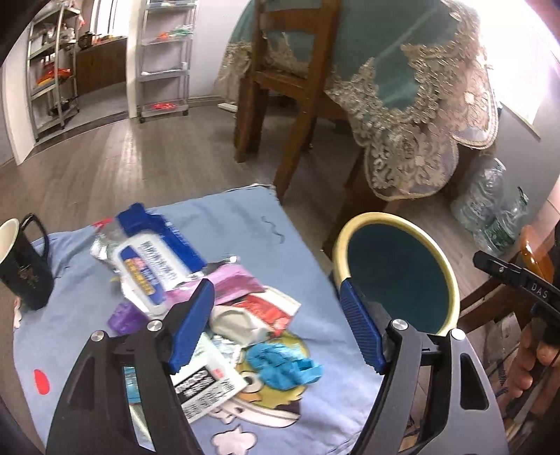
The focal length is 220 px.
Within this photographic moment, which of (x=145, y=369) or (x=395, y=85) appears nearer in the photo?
(x=145, y=369)

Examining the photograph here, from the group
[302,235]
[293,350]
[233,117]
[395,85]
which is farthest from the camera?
[233,117]

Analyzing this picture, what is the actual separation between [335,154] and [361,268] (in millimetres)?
857

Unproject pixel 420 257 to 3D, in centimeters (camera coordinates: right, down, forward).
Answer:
(29.3, 5.7, 37.0)

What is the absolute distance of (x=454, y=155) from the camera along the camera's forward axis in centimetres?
26.6

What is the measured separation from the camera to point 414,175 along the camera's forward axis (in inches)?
13.04

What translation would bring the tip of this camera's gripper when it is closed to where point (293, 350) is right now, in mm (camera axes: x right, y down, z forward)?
(16, 85, 58)

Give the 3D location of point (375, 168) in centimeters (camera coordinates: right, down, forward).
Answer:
(19.7, -12.1, 38.8)

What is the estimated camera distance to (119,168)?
745 mm

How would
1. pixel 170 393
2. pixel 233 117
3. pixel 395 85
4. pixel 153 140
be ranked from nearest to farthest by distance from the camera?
pixel 170 393
pixel 395 85
pixel 153 140
pixel 233 117

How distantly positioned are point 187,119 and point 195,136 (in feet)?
0.96

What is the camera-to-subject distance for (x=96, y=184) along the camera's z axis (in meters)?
0.66

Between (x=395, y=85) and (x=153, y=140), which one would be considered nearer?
(x=395, y=85)

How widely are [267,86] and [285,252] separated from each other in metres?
0.57

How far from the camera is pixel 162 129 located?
1033 millimetres

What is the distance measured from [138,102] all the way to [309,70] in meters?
1.31

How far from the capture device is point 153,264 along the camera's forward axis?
0.648ft

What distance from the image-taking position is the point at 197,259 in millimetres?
217

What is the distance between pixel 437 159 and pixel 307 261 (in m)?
0.30

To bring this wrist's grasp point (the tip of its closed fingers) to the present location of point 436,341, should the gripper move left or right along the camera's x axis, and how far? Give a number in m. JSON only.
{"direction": "right", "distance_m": 0.065}

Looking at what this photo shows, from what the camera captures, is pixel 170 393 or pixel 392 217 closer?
pixel 170 393

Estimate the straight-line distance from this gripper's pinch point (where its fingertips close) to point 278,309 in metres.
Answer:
0.12

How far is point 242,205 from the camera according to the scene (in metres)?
0.35

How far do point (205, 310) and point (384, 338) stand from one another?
83 mm

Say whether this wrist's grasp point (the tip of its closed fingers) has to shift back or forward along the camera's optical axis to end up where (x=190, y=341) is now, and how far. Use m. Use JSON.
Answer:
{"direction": "back", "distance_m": 0.054}

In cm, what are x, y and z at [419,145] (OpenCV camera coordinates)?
(24.5, -14.5, 29.0)

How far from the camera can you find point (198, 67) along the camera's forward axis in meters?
1.12
